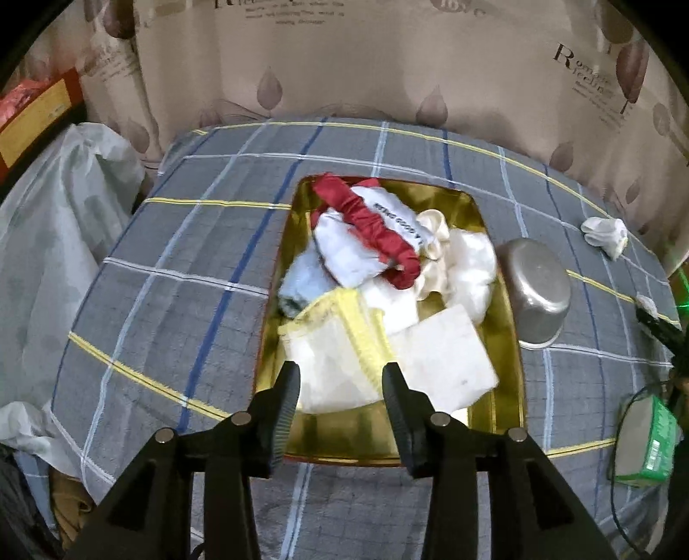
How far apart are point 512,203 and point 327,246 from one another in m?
0.30

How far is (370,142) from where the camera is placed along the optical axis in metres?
0.35

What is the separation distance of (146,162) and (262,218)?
0.40m

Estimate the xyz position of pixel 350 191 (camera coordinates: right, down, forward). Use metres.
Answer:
(0.008, -0.084, 0.198)

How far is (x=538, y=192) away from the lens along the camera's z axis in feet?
1.07

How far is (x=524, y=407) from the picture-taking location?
5.29 inches

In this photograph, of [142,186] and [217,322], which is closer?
[217,322]

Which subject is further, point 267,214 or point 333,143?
point 333,143

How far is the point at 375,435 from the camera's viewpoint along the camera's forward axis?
0.568 feet

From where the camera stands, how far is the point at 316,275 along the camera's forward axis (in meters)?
0.20

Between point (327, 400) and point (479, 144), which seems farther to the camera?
point (479, 144)

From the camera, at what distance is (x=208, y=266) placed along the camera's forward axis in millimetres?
241

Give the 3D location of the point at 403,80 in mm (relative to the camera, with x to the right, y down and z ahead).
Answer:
(100, -341, 303)

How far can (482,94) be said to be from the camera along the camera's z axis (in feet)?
0.94

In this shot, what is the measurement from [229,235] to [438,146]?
0.34 metres

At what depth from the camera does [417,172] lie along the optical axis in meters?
0.32

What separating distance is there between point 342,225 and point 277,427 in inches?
6.02

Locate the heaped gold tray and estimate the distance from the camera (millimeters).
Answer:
[507,344], 166 millimeters
